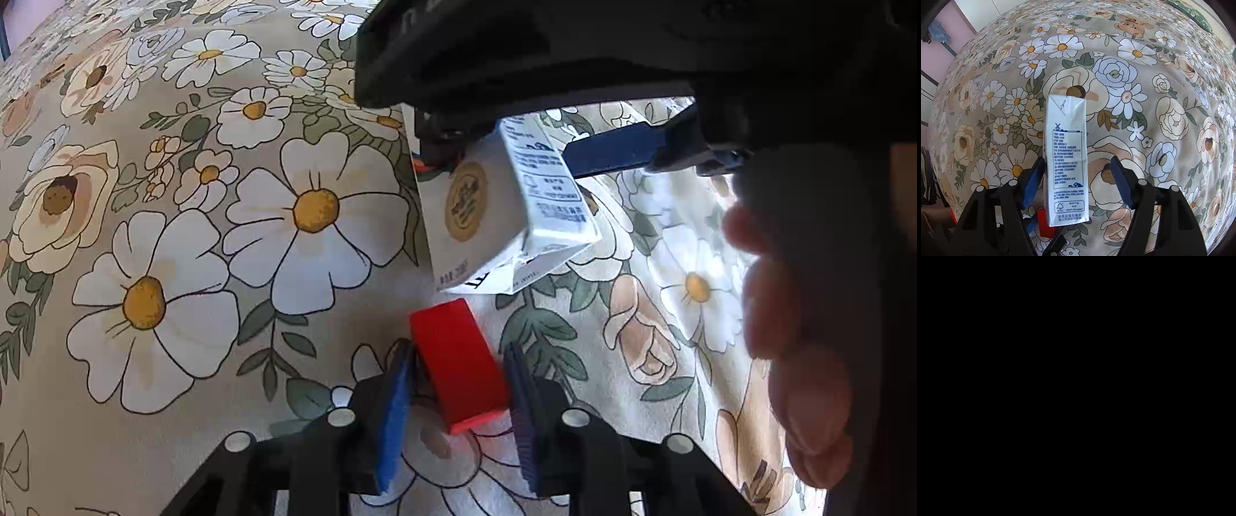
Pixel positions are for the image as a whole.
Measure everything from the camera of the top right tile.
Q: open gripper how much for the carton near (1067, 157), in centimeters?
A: 3.6
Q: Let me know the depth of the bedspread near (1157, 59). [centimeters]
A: 16.0
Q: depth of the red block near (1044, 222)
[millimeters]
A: 107
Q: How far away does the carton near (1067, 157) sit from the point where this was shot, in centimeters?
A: 10.2
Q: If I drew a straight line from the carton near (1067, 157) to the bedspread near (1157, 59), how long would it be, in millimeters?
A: 230
